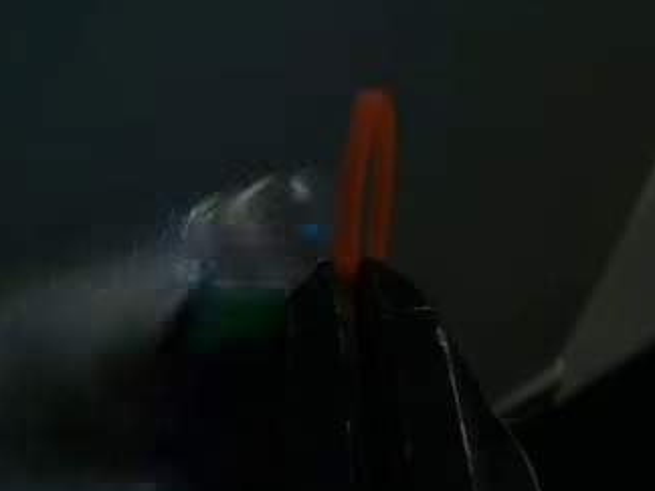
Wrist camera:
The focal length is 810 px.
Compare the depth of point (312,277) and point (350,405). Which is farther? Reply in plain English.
Of point (312,277) and point (350,405), the more distant from the viewpoint is point (312,277).
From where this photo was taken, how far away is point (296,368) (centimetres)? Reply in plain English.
The camera's distance to point (296,368) comes out to 8.5 centimetres.
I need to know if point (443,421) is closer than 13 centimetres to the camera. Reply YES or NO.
YES
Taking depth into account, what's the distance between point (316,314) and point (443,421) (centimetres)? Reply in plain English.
Point (316,314) and point (443,421) are 2.3 centimetres apart.
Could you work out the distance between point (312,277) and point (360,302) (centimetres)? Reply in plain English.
Measured point to point, point (312,277) and point (360,302) are 0.7 centimetres apart.
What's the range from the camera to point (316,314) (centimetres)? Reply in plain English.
Point (316,314) is at a depth of 9.5 centimetres.
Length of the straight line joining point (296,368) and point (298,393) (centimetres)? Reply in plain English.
In the real scene, point (296,368) and point (298,393) are separated by 0.4 centimetres, point to point.
